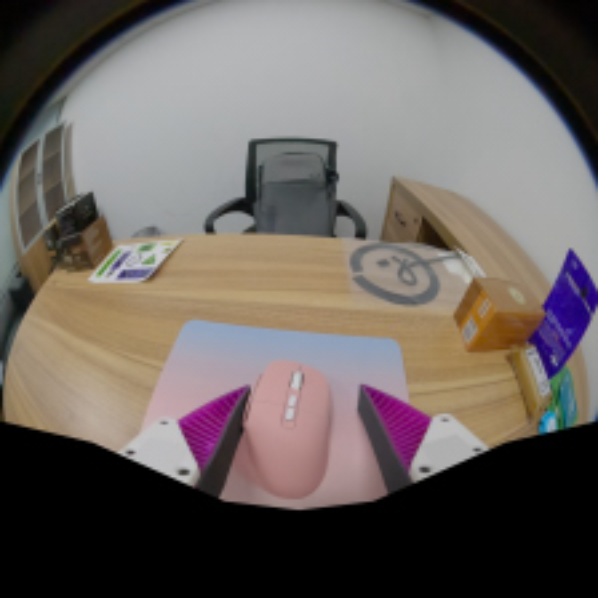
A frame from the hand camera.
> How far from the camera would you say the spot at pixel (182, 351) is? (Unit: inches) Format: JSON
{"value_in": 9.5}
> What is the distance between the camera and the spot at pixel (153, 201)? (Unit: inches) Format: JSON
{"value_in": 57.2}
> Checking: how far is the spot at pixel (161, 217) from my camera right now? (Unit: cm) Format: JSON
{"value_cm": 155.8}
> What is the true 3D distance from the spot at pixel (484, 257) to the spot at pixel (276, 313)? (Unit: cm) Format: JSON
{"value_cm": 52.6}
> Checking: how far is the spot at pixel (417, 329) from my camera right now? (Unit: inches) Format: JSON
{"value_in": 10.8}
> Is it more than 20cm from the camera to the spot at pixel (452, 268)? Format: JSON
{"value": true}
